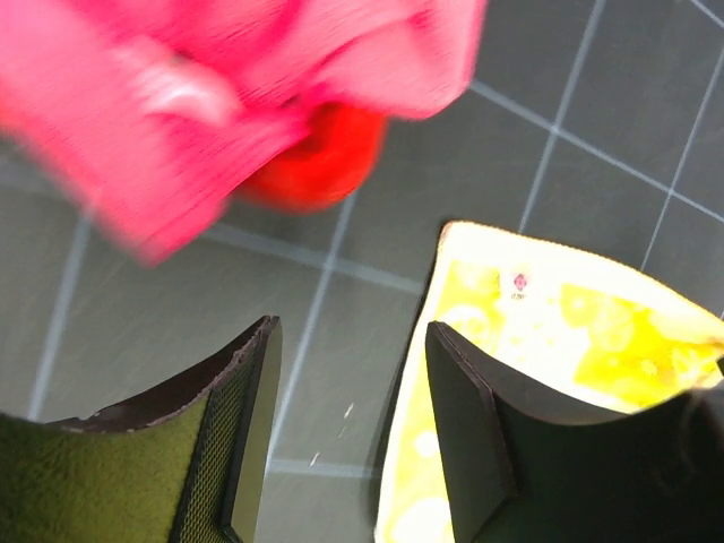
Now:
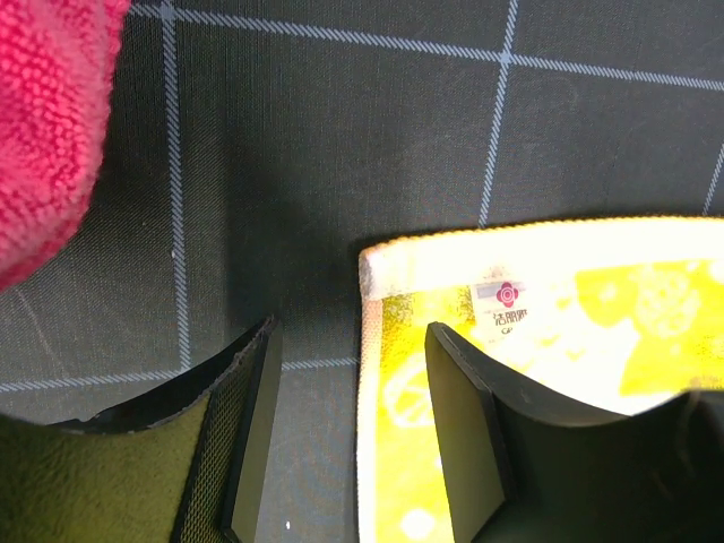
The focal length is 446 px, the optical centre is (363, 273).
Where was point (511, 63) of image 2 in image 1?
[557, 134]
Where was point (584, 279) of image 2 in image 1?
[568, 287]
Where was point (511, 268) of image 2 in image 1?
[530, 266]
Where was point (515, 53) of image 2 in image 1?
[561, 128]
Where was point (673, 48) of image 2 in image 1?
[640, 156]
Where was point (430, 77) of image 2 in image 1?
[515, 125]
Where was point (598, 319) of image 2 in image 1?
[570, 320]
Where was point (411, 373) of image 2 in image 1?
[452, 321]
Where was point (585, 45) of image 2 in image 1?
[597, 137]
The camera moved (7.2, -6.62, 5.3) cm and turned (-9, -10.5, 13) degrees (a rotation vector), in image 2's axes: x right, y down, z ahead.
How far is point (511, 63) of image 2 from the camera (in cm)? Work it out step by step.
Match in image 1: (557, 134)
Lens distortion: small
Corrected for the turn = (557, 134) rotated by (9, 10.5, -13) degrees = (630, -26)
Parallax in x = 630 - 511 = 119 px
Pixels from centre = 630 - 363 = 267 px
Depth = (focal length × move right - pixels from centre × move ahead) / parallax = (446 × 7.2 - 267 × 5.3) / 119 = (3211.2 - 1415.1) / 119 = 1796.1 / 119 = 15.1 cm
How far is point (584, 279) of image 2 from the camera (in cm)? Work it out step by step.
Match in image 1: (568, 287)
Lens distortion: small
Corrected for the turn = (568, 287) rotated by (9, 10.5, -13) degrees = (671, 152)
Parallax in y = 152 - 279 = -127 px
Pixels from centre = 152 - 273 = -121 px
Depth = (focal length × move down - pixels from centre × move ahead) / parallax = (446 × (-6.62) - (-121) × 5.3) / (-127) = (-2952.52 - (-641.3)) / (-127) = -2311.22 / (-127) = 18.2 cm
